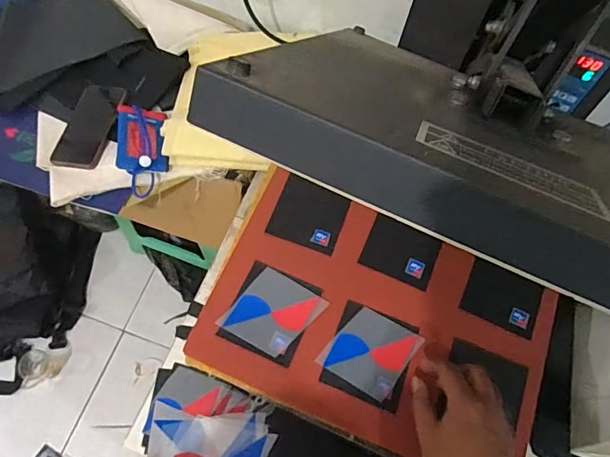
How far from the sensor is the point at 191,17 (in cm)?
84.1

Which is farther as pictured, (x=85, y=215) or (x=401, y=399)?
(x=85, y=215)

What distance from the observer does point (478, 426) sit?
403 mm

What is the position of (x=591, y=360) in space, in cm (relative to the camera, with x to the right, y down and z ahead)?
(36.4, 16.8, 57.7)

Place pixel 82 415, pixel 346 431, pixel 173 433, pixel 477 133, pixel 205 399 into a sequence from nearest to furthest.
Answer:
pixel 477 133, pixel 173 433, pixel 346 431, pixel 205 399, pixel 82 415

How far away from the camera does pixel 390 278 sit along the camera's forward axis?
1.823ft

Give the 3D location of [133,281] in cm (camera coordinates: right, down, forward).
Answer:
(-48.7, 15.2, 129.3)

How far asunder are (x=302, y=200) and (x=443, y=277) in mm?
200

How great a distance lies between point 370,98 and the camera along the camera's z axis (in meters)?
0.323

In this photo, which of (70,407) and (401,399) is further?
(70,407)

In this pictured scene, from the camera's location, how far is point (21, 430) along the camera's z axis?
1.152m

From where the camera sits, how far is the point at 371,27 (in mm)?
761

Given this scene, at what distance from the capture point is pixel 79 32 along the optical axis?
2.928 feet

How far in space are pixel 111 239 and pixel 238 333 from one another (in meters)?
0.958

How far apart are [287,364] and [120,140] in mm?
446

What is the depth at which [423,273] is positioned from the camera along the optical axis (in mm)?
559

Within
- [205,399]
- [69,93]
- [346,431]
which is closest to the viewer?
[346,431]

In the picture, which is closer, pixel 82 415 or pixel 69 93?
pixel 69 93

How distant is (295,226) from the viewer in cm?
57.4

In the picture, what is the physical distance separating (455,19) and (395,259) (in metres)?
0.301

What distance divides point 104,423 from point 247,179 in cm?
84.3

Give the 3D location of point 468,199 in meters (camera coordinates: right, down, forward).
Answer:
(0.090, -0.016, 0.250)

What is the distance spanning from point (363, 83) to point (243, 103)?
130 millimetres
